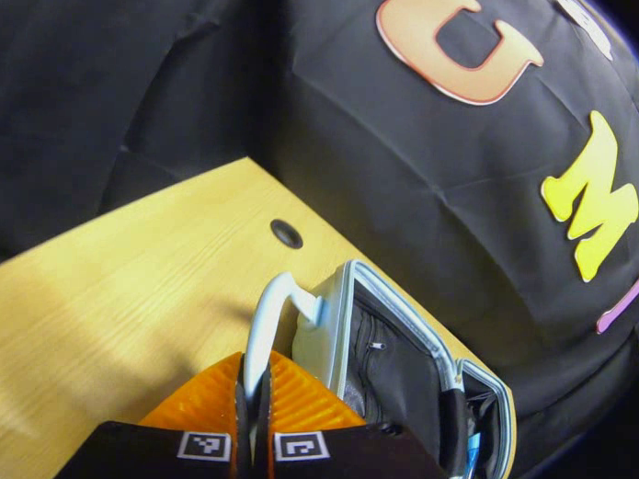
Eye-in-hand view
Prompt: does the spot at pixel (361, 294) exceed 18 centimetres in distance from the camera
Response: yes

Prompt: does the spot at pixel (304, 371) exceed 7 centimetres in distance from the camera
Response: yes

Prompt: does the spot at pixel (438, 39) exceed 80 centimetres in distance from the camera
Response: no

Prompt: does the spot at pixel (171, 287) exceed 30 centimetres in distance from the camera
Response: no

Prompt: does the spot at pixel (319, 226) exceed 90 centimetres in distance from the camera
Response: no

